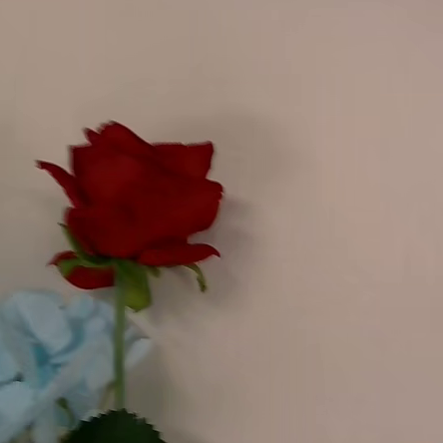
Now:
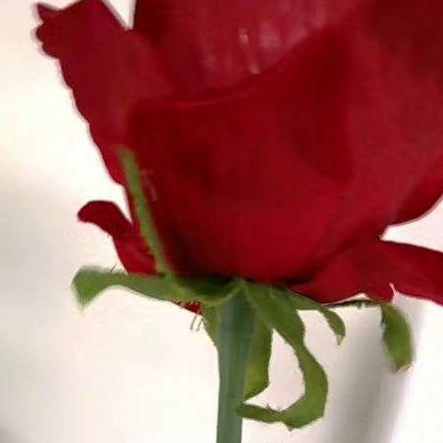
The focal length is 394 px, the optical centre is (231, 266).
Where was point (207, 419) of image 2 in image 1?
out of view
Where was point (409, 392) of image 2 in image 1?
out of view
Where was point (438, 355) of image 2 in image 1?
out of view
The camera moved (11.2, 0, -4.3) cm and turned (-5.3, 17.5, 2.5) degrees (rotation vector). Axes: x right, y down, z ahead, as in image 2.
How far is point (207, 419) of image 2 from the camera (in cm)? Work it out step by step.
In image 1: out of view, so can't triangulate
Depth ≈ 27.8 cm
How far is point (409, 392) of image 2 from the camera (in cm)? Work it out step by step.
In image 1: out of view, so can't triangulate
Depth ≈ 28.5 cm
